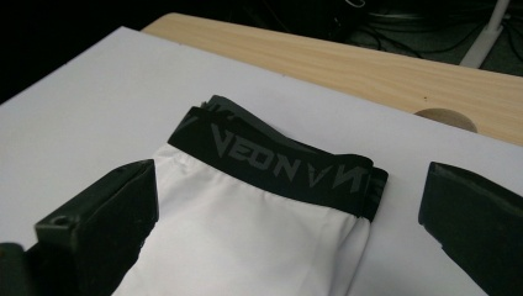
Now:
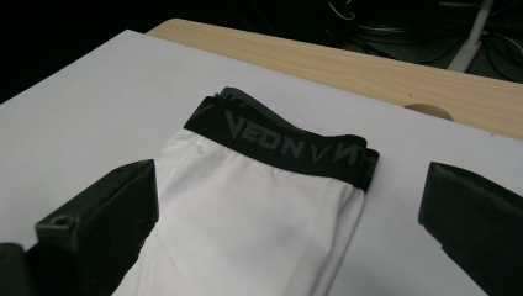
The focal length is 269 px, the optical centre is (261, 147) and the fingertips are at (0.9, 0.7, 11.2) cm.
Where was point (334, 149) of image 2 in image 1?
[334, 172]
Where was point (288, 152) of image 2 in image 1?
[281, 173]
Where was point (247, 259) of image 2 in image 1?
out of view
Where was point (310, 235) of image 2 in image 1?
[305, 274]
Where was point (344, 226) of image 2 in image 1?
[345, 264]
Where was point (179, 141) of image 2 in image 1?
[161, 157]
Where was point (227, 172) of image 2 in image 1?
[213, 195]
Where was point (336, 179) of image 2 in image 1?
[335, 209]
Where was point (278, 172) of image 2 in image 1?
[269, 197]
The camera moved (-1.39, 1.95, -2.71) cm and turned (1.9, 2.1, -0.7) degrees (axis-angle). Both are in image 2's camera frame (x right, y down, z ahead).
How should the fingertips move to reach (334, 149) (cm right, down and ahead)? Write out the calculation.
In image 1: (334, 172)
Lens distortion: small
With the camera's turn undone = (334, 172) rotated by (-1.9, -2.1, 0.7) degrees = (323, 182)
Shift in y = 182 - 149 = 33 px
Pixels from centre = 182 - 147 = 35 px
Depth = (focal length * move down - pixels from centre * move ahead) / shift = (269 * 1.95 - 35 * (-2.71)) / 33 = (524.55 - (-94.85)) / 33 = 619.4 / 33 = 18.8 cm
Right of the camera = (x - centre x) * depth / focal length = (334 - 261) * 18.8 / 269 = 5.1 cm
Down from the camera = (y - centre y) * depth / focal length = (149 - 147) * 18.8 / 269 = 0.1 cm
From the fingertips = (right, down, depth) - fingertips = (5.1, 0.1, 18.8) - (0.9, 0.7, 11.2) = (4.2, -0.6, 7.6) cm
Between the fingers? no
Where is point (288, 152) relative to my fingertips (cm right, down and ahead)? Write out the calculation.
In image 1: (281, 173)
Lens distortion: small
With the camera's turn undone = (281, 173) rotated by (-1.9, -2.1, 0.7) degrees = (271, 182)
Shift in y = 182 - 152 = 30 px
Pixels from centre = 182 - 147 = 35 px
Depth = (focal length * move down - pixels from centre * move ahead) / shift = (269 * 1.95 - 35 * (-2.71)) / 30 = (524.55 - (-94.85)) / 30 = 619.4 / 30 = 20.6 cm
Right of the camera = (x - centre x) * depth / focal length = (288 - 261) * 20.6 / 269 = 2.1 cm
Down from the camera = (y - centre y) * depth / focal length = (152 - 147) * 20.6 / 269 = 0.4 cm
From the fingertips = (right, down, depth) - fingertips = (2.1, 0.4, 20.6) - (0.9, 0.7, 11.2) = (1.2, -0.3, 9.4) cm
Between the fingers? no
